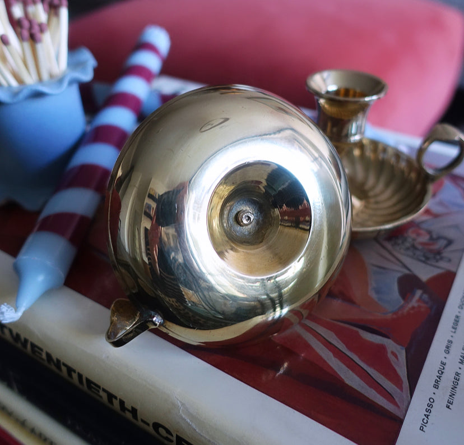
<question>Based on this photo, what's the distance between the wooden match stick seen at (28, 54) and the surface at (170, 118)? Tell me briefly.</question>
<answer>approx 0.096 m</answer>
<question>What's the camera's distance to the wooden match stick seen at (28, 54)? Tell me briefly.</question>
<answer>Close to 0.307 m.</answer>
<question>How far back from the lens is the surface at (234, 303)? Tell me briefly.</question>
<answer>About 0.242 m from the camera.</answer>
<question>Quick one: depth of the surface at (170, 118)? Tell me briefly.</question>
<answer>0.246 m from the camera.</answer>
<question>Are the camera and the surface at (107, 299) separated by more than 0.1 m? True or false?</question>
<answer>True</answer>
<question>What's the camera depth reading for the surface at (352, 320)? Tell me briefly.</question>
<answer>The depth is 0.288 m.</answer>
